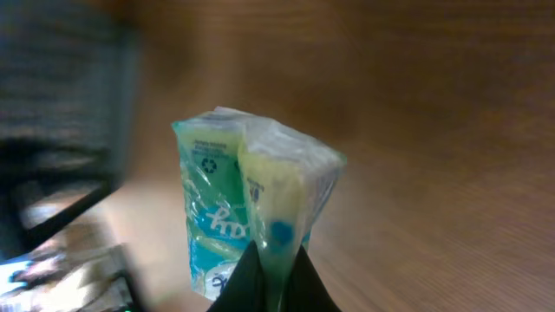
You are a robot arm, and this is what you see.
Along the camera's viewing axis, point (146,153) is 51.3 cm out.
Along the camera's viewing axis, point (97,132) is 53.8 cm out.
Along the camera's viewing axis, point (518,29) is 11.6 cm out.
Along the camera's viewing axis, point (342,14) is 18.2 cm out.
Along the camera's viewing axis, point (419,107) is 14.6 cm out.
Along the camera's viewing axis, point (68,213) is 21.5 cm out.
